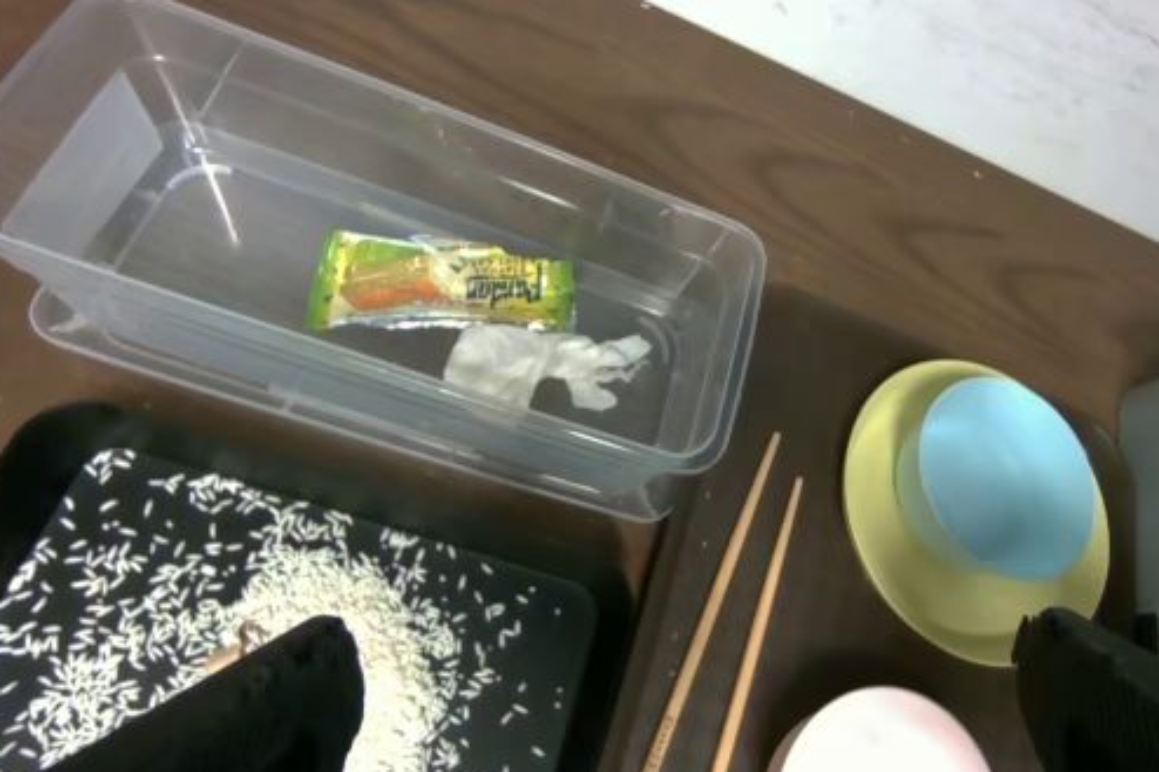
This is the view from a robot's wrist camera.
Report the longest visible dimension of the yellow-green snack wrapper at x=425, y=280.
about 13.2 centimeters
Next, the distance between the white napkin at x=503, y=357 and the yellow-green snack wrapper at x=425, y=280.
about 6.5 centimeters
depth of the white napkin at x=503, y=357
about 39.0 centimeters
